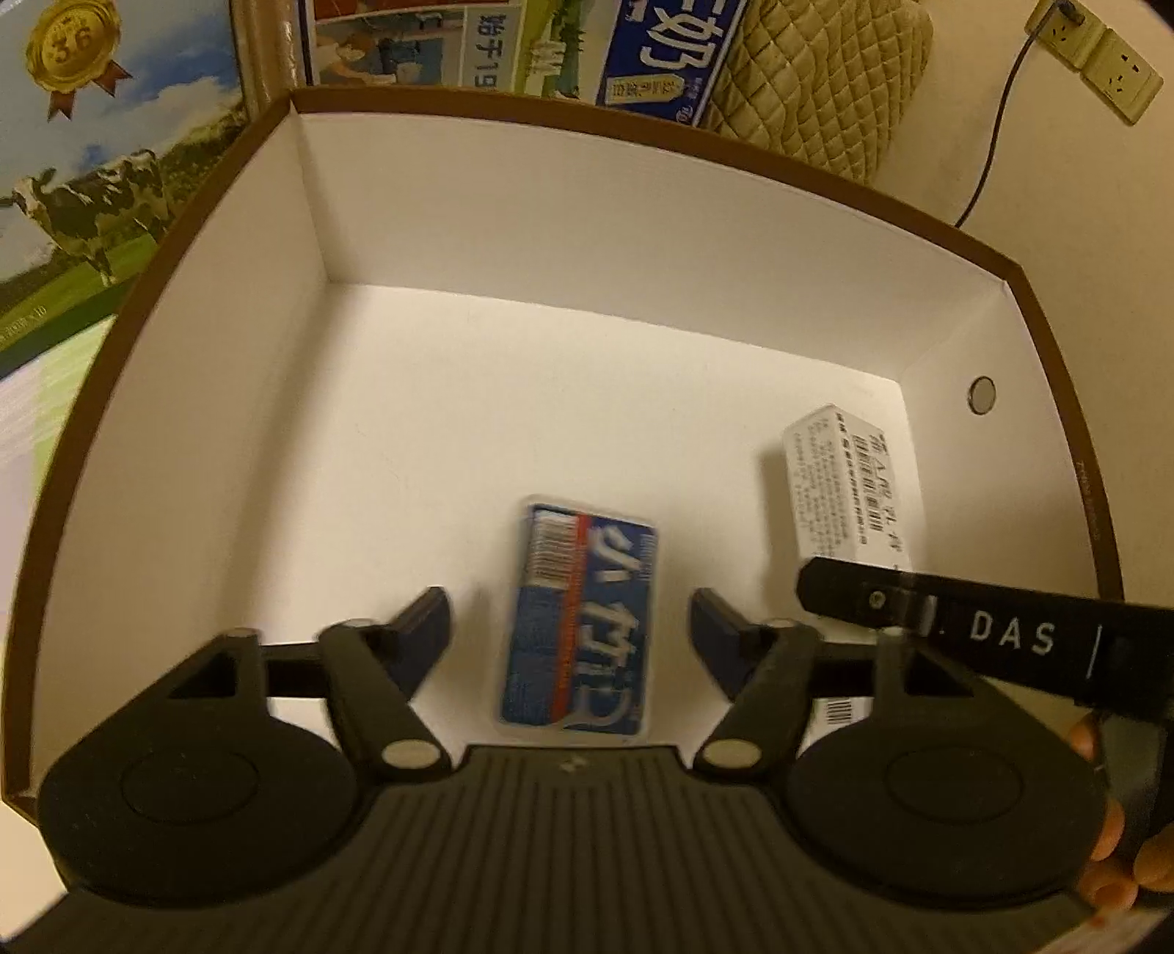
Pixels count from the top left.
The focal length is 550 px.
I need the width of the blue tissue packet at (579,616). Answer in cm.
4.7 cm
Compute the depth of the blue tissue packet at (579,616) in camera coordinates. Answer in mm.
178 mm
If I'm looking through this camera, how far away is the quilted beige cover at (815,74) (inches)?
15.7 in
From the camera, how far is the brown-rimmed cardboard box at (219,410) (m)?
0.166 m
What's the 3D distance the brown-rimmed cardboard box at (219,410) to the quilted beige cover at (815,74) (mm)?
569 mm
